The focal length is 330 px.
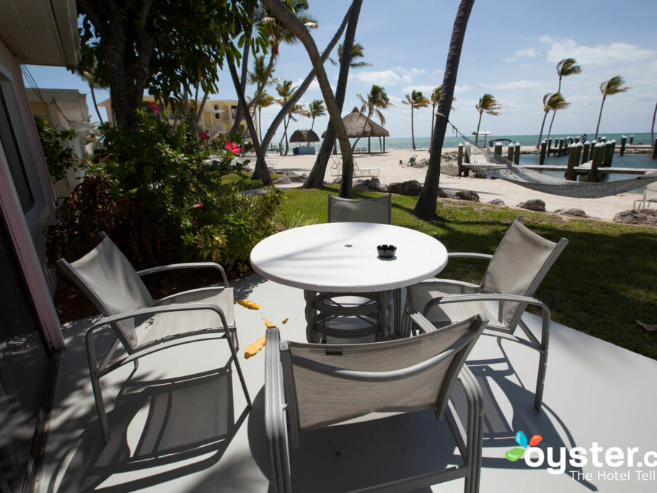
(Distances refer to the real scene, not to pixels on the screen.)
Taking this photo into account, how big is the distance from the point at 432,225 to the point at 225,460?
4.72 meters

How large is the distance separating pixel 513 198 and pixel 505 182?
3.53 meters

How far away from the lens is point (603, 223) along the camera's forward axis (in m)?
5.49

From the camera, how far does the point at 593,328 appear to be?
2479 millimetres

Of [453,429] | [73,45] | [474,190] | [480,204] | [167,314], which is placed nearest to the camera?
[453,429]

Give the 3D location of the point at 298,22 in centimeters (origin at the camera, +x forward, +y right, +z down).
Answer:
(373, -33, -255)

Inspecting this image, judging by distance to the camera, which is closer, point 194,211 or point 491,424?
point 491,424

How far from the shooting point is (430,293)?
7.62ft

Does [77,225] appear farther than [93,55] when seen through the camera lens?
No

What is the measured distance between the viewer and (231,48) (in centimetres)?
559

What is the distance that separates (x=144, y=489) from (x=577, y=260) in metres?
4.57

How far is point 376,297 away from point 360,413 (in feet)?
3.89

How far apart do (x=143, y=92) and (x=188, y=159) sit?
6.81 ft

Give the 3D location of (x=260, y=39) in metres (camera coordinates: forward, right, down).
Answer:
(5.71, -1.16, -3.59)

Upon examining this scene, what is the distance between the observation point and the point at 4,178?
7.00ft

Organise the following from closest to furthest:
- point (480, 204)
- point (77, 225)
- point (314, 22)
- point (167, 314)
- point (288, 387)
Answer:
point (288, 387) → point (167, 314) → point (77, 225) → point (480, 204) → point (314, 22)

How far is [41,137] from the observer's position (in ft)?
14.4

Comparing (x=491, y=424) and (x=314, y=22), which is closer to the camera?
(x=491, y=424)

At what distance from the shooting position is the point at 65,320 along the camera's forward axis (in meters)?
2.89

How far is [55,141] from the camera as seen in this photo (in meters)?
4.49

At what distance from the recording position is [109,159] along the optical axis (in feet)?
10.6

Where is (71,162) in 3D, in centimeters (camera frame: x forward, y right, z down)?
(482, -364, -120)

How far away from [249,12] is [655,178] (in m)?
6.58
